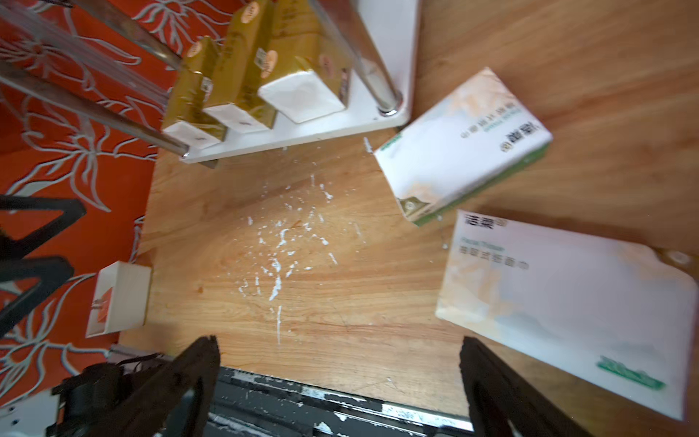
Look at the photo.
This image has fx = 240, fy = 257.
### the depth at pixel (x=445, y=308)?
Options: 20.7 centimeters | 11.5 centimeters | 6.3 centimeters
20.7 centimeters

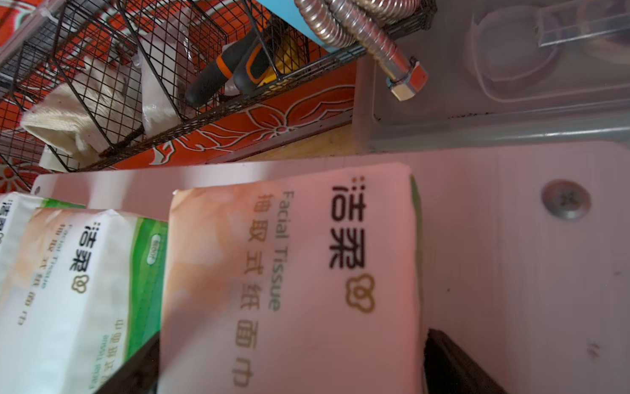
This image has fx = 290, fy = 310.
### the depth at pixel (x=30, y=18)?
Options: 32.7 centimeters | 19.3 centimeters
32.7 centimeters

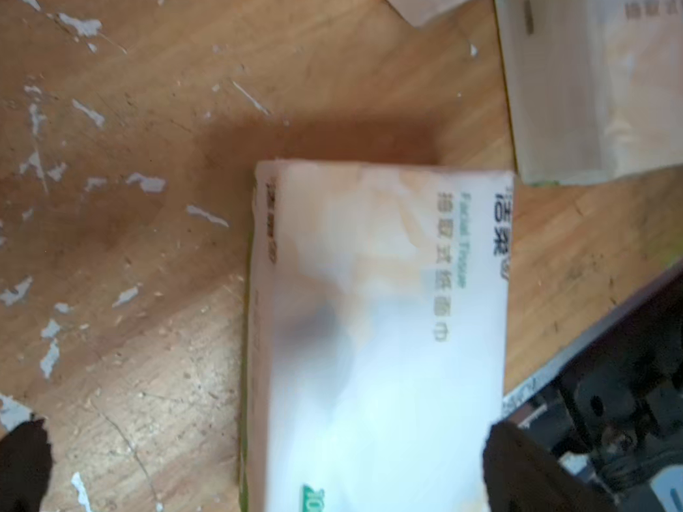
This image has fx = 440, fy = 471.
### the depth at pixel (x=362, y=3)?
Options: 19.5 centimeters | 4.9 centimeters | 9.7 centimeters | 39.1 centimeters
19.5 centimeters

